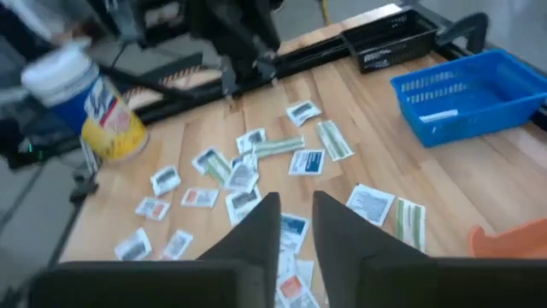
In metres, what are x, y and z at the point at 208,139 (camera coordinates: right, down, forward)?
(-0.122, -0.032, 0.541)

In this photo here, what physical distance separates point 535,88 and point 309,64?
0.376 meters

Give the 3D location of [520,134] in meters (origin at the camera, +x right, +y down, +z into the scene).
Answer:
(0.318, -0.026, 0.349)

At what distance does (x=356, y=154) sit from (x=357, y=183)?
5.4 cm

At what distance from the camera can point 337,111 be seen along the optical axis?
48.5 centimetres

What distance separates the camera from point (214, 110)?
607 mm

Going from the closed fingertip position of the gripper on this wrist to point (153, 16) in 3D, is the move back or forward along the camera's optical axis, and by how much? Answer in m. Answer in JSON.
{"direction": "forward", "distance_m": 0.157}

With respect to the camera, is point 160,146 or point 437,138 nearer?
point 437,138

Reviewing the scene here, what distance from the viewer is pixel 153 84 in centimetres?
58.8

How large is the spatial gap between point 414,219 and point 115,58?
411.4 centimetres

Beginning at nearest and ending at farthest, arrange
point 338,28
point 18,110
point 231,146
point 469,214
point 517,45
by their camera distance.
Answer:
point 469,214, point 231,146, point 338,28, point 18,110, point 517,45

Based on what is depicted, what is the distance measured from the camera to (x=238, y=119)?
21.90 inches

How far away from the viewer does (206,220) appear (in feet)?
1.332

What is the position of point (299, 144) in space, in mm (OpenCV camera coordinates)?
(47, -18, 456)

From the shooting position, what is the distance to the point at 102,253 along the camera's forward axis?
422 mm

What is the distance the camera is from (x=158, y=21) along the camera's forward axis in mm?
272

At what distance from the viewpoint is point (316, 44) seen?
0.636m

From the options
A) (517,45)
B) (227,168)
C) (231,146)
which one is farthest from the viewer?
(517,45)

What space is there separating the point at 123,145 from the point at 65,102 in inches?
4.89

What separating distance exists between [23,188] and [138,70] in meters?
1.706

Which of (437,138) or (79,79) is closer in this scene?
(437,138)

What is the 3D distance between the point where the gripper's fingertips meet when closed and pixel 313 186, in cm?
28.6

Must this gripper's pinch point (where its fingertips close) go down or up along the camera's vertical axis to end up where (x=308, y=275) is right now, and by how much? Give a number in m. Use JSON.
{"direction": "down", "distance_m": 0.116}

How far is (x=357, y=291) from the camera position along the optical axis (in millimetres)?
63

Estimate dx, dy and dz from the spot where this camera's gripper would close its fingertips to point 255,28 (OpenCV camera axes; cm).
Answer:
(-2.7, -15.2, 18.1)

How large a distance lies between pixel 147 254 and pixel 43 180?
236.7cm

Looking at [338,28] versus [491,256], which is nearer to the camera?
[491,256]
